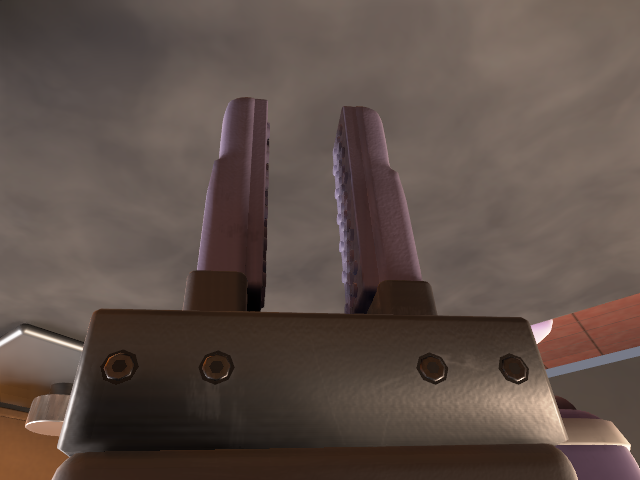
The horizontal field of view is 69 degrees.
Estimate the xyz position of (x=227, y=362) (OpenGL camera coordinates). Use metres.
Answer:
(-0.013, -0.017, -0.066)

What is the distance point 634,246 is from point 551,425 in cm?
24.1

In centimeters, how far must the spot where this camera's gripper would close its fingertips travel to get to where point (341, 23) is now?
4.6

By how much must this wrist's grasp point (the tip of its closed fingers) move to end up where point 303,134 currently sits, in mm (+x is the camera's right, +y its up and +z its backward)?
(-2, 11, -59)

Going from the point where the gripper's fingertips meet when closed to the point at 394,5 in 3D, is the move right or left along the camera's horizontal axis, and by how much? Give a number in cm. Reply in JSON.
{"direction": "right", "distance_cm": 2.8}

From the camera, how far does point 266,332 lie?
0.229 feet

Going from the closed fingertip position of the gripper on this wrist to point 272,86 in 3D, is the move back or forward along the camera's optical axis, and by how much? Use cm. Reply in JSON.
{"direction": "forward", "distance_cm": 4.1}

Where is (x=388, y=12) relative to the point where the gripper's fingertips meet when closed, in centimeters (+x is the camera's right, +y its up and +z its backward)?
(2.6, 4.1, -2.1)

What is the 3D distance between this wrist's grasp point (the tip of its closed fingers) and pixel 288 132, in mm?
60

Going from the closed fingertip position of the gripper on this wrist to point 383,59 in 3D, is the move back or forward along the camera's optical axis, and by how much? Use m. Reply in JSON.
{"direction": "forward", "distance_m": 0.034}

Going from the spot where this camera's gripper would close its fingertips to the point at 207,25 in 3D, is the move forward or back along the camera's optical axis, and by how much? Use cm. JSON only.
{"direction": "forward", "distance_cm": 2.2}

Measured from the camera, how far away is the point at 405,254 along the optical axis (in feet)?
0.31

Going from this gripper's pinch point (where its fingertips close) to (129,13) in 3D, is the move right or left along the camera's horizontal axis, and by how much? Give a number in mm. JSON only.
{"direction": "left", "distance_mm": 54}

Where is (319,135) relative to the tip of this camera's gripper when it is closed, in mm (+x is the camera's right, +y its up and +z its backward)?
(5, 11, -60)

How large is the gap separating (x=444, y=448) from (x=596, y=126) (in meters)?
0.17

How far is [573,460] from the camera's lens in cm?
42.1

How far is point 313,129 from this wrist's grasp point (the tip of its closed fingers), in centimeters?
5.9

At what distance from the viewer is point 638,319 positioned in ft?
6.88

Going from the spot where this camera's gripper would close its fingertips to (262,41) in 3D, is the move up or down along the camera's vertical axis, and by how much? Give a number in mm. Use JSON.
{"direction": "up", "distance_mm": 34}
